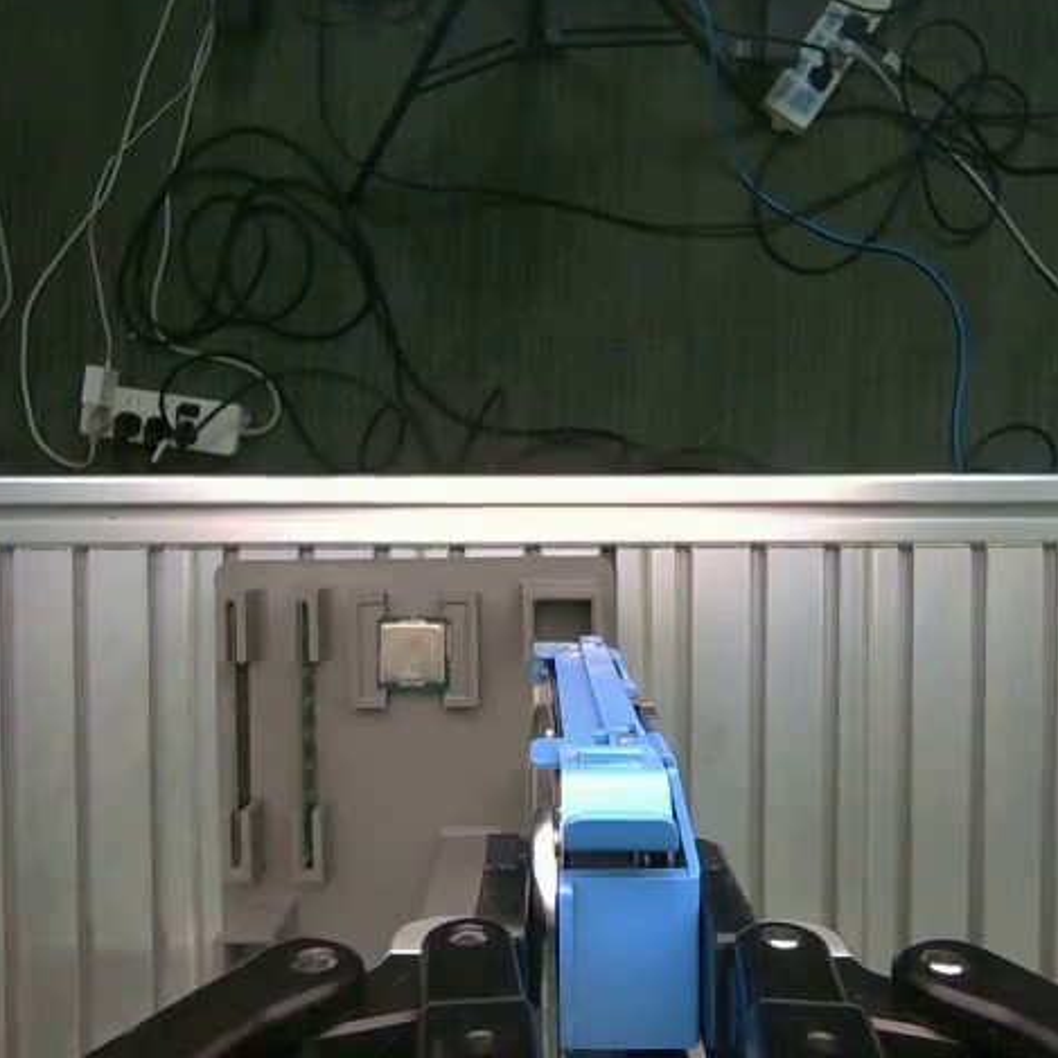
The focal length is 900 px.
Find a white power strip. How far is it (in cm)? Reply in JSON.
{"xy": [116, 413], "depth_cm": 127.4}
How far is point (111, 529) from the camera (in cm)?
46.9
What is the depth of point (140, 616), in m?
0.470
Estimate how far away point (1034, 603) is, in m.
0.478
